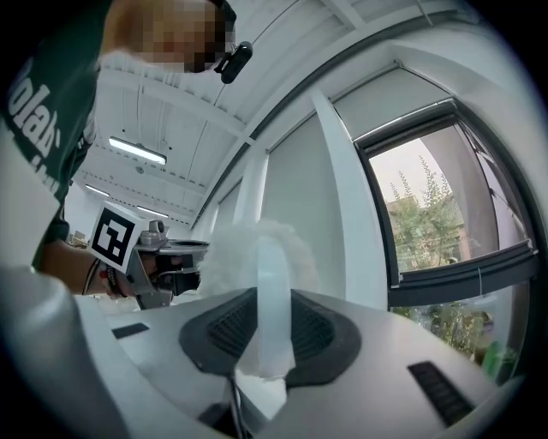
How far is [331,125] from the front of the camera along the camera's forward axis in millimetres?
503

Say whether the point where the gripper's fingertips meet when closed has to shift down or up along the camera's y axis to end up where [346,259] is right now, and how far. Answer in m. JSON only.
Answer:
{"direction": "down", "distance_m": 0.044}

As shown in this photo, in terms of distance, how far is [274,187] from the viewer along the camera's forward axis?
1096 mm

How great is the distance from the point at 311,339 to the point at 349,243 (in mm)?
311

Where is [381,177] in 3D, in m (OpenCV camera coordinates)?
(0.563, -0.235, 0.553)

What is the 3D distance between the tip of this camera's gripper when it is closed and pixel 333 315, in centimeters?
6.1

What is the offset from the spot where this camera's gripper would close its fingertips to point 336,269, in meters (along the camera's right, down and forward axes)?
(0.269, 0.146, 0.392)

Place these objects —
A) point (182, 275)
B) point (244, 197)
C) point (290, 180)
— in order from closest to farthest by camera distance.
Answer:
point (182, 275) < point (290, 180) < point (244, 197)

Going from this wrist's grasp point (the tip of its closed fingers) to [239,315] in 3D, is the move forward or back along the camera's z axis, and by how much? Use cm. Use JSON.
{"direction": "back", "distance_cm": 3.2}

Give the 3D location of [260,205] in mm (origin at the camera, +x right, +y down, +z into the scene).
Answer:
(-129, -157, 1178)

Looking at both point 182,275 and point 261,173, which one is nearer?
point 182,275

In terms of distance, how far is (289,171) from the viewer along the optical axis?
991 mm

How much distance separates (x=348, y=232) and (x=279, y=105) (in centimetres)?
146.2

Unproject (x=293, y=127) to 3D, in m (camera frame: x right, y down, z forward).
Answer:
(0.184, -0.947, 1.118)

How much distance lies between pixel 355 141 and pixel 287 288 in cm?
86.1

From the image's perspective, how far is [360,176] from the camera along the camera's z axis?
1.137 ft

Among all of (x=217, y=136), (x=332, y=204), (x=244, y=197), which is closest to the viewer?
(x=332, y=204)

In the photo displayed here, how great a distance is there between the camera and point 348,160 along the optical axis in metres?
0.392

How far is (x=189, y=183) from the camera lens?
2.408 metres

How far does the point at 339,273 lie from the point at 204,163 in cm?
244.3

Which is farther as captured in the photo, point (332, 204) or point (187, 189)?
point (187, 189)

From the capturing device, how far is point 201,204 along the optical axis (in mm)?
2932

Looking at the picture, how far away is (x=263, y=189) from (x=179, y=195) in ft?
9.365

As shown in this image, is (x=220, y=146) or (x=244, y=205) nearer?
(x=244, y=205)

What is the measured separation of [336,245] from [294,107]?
1234 millimetres

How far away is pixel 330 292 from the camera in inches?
19.12

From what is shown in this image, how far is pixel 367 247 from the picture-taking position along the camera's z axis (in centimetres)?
27.9
